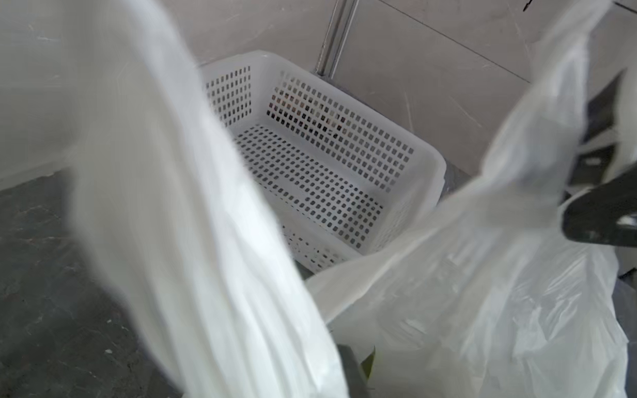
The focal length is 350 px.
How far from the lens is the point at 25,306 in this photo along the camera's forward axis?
31.8 cm

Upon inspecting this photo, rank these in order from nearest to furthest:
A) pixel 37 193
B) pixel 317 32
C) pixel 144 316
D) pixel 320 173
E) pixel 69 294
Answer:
pixel 144 316 → pixel 69 294 → pixel 37 193 → pixel 320 173 → pixel 317 32

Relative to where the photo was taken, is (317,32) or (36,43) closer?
(36,43)

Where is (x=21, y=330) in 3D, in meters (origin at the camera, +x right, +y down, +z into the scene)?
(-0.263, 0.108, 0.305)

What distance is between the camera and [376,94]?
82.1 cm

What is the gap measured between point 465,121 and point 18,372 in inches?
30.28

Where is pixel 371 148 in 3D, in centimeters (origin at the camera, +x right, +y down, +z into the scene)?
(8.2, -7.7, 54.3)

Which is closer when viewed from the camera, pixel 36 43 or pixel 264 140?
pixel 36 43

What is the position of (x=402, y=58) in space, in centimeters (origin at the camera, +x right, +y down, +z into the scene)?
(18.3, -29.2, 75.2)

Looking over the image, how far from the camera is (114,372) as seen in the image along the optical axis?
0.308 metres

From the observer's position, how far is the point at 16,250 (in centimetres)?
34.5

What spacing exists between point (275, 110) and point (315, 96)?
7.9 centimetres

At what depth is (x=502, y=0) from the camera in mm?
610

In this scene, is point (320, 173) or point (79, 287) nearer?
point (79, 287)

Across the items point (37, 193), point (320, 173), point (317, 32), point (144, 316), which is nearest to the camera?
point (144, 316)

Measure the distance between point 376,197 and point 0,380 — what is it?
0.464m

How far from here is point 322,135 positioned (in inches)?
22.21

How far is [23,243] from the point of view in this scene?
1.156 feet

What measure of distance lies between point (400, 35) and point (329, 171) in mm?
369

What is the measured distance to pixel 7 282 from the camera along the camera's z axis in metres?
0.325

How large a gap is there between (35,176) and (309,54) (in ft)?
1.968

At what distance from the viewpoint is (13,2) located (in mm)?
321

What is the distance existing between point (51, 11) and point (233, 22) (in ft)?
0.900
